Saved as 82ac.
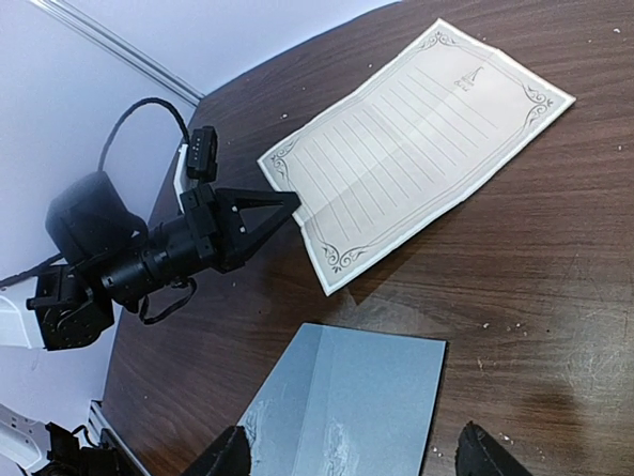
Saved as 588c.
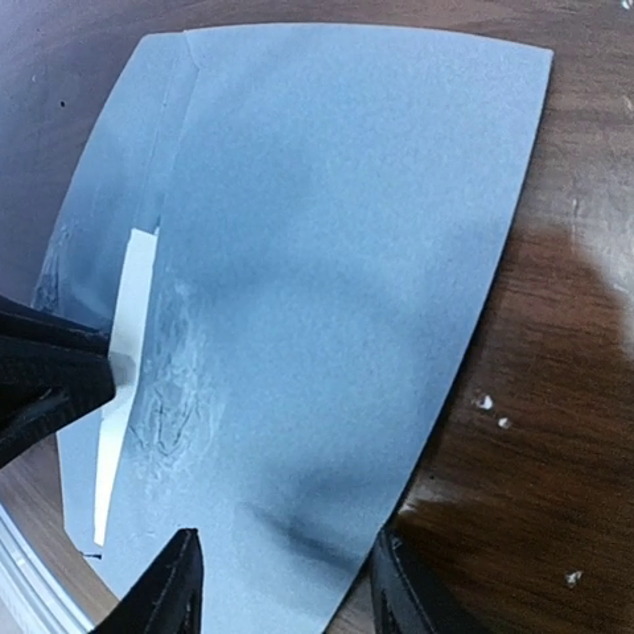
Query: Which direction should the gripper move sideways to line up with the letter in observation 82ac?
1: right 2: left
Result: 1
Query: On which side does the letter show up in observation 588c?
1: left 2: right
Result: 1
